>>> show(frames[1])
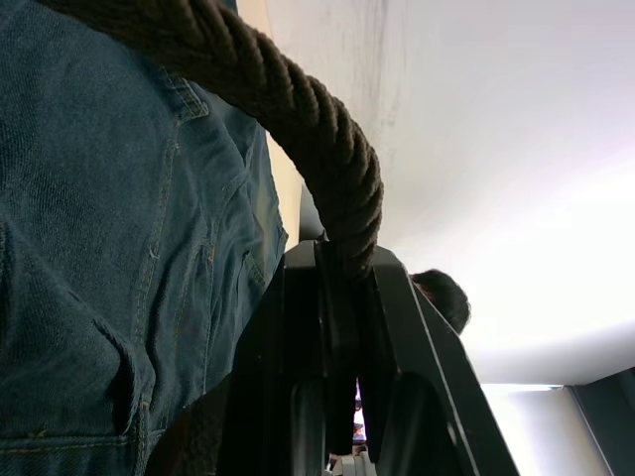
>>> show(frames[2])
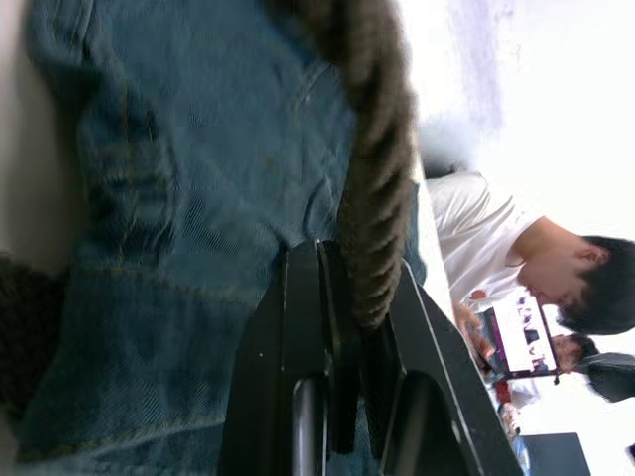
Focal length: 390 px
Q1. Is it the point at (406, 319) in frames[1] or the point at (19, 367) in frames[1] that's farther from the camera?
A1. The point at (19, 367) in frames[1]

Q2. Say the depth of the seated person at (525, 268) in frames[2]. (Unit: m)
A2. 0.886 meters

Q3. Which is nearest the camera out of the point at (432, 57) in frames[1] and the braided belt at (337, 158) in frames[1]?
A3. The braided belt at (337, 158) in frames[1]

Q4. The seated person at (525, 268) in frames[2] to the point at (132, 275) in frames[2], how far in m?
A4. 0.951 meters

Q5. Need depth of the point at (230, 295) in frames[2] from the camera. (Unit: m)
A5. 0.132 meters

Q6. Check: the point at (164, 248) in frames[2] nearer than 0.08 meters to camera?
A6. No

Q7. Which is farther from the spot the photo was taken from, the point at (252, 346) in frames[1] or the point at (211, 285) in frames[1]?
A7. The point at (211, 285) in frames[1]

